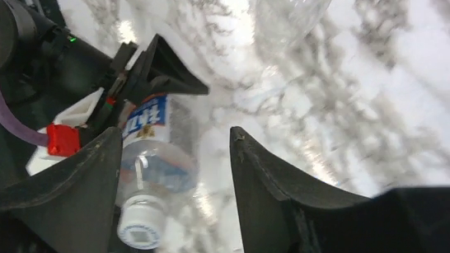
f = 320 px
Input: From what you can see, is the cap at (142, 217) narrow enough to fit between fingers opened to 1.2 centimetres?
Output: no
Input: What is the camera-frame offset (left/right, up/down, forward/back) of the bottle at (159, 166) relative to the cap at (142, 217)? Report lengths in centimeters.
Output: 0.8 centimetres to the right, then 2.6 centimetres up, then 2.3 centimetres forward
